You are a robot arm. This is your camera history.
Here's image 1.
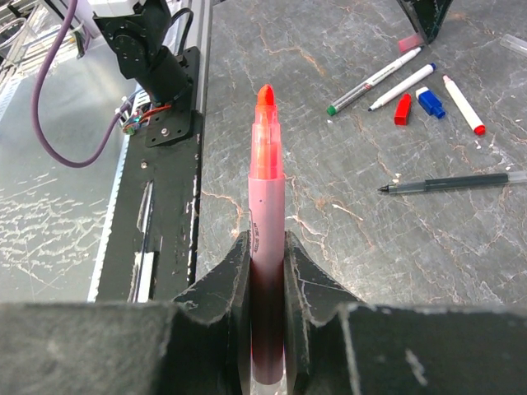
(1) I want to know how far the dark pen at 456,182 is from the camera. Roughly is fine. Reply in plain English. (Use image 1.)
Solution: Maybe 301 millimeters.
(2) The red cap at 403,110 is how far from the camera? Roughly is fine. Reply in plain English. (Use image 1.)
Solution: Roughly 353 millimeters from the viewpoint.
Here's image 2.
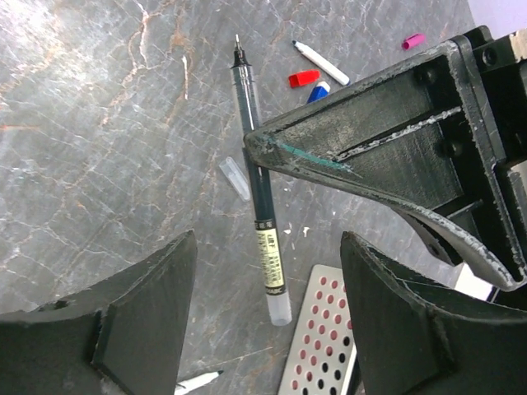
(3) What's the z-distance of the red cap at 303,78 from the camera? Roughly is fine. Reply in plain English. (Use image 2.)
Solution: The depth is 344 millimeters.
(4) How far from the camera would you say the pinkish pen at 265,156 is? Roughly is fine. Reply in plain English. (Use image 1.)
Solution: Around 102 millimeters.
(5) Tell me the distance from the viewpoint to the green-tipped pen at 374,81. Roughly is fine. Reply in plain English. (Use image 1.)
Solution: Close to 395 millimeters.
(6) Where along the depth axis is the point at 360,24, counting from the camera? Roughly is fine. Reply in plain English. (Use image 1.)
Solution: Depth: 467 millimeters.
